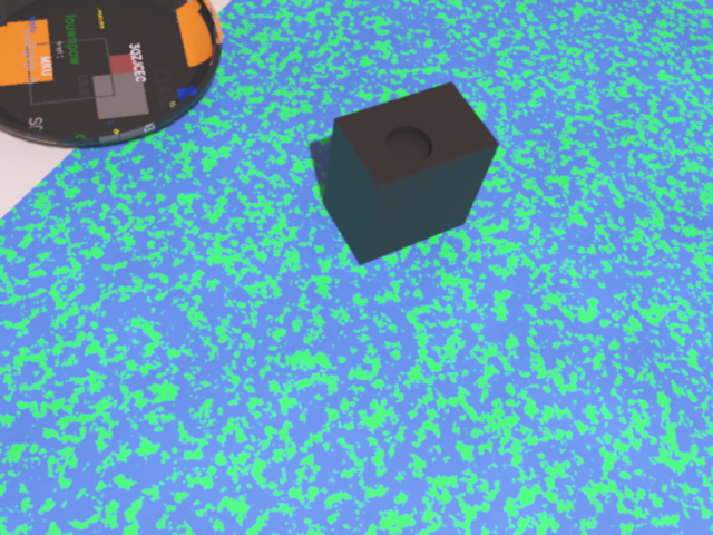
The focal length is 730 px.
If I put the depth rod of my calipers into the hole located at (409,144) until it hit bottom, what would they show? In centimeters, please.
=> 0.5 cm
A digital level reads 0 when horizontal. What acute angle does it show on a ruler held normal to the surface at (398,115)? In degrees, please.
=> 90 degrees
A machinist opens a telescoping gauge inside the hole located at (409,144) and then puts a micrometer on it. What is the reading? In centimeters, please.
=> 2.3 cm
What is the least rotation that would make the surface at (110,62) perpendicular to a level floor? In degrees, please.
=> 90 degrees
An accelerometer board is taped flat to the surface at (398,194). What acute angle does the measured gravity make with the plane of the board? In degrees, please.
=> 0 degrees
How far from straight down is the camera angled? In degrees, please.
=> 32 degrees
